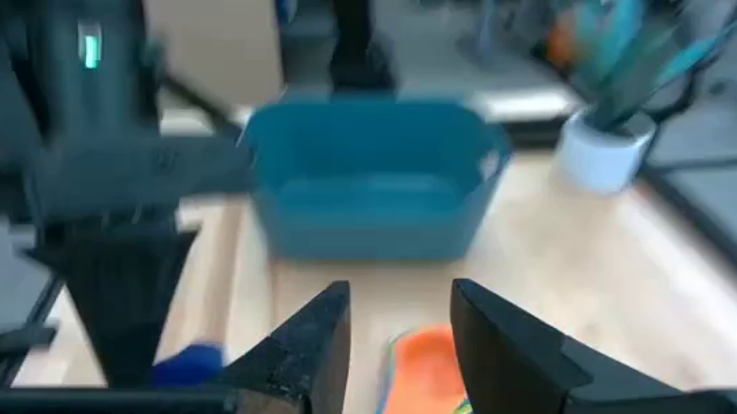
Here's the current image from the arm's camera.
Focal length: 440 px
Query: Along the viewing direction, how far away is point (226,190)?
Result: around 137 millimeters
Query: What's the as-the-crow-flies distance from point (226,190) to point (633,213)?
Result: around 550 millimeters
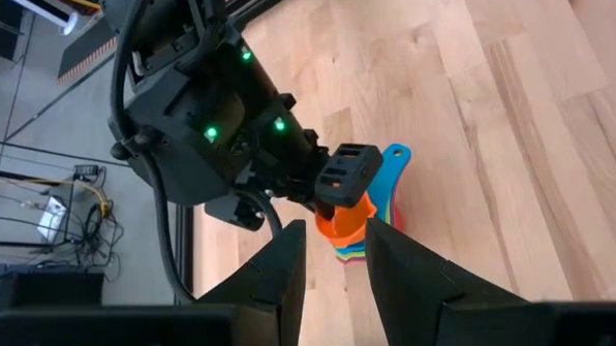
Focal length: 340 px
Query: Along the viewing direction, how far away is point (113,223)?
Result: around 2555 millimeters
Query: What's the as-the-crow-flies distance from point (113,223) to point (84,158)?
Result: around 867 millimeters
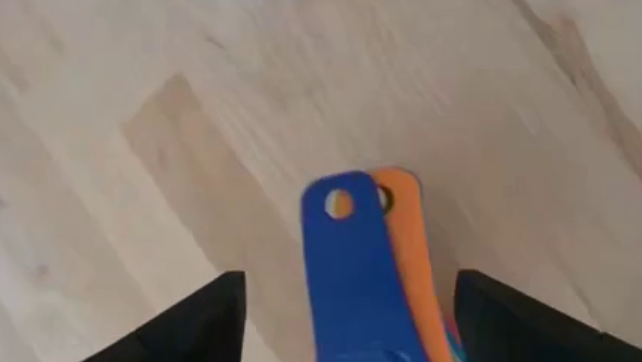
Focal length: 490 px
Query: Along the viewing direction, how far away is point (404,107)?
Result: around 220 millimeters
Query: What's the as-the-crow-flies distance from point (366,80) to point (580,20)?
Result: around 89 millimeters
